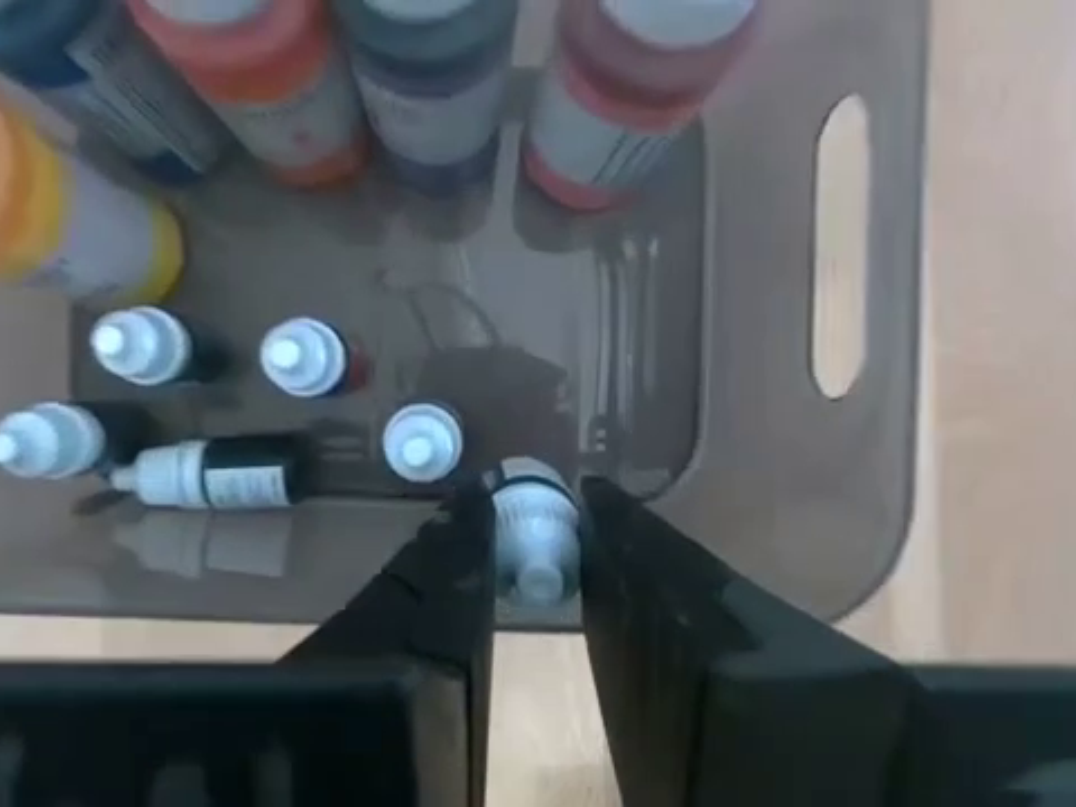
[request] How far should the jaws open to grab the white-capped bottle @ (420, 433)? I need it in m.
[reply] 0.018 m.
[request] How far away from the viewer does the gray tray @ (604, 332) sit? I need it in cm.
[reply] 20.5 cm.
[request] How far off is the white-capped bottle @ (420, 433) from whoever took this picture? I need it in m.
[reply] 0.165 m.
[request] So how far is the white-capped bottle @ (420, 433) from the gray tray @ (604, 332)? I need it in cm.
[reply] 7.0 cm.
